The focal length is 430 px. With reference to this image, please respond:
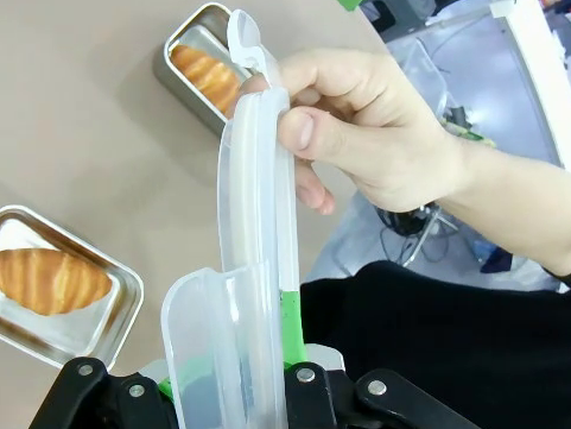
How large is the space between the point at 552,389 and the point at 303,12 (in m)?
0.667

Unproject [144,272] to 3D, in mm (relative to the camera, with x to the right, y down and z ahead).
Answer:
(-169, 70, 498)

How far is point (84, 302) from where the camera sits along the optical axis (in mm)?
422

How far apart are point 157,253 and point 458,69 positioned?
2758 millimetres

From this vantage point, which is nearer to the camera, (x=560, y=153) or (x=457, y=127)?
(x=560, y=153)

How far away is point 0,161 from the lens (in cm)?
39.6

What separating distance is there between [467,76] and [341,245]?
1651 mm

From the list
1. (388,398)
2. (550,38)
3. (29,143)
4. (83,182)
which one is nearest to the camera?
(388,398)

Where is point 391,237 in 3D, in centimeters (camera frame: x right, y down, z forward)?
(54.1, 11.4, 217.1)

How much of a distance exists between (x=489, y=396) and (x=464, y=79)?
2716 millimetres

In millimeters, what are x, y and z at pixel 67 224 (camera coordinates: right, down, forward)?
(-244, 10, 442)

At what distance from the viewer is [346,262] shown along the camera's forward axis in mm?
1954

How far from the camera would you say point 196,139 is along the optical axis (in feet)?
1.806

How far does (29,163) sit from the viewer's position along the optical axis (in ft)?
1.367

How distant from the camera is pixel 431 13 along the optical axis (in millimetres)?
1949

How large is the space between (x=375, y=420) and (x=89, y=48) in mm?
514

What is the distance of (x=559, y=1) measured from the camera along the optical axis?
3808mm

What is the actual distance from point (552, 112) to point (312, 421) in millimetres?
2021

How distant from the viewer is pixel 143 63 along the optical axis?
0.507m

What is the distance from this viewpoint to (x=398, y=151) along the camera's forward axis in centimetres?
21.9

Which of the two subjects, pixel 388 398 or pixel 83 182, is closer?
pixel 388 398

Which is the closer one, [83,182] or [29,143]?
[29,143]

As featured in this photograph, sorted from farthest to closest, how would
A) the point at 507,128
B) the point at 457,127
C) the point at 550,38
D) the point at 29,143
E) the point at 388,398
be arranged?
the point at 507,128
the point at 457,127
the point at 550,38
the point at 29,143
the point at 388,398
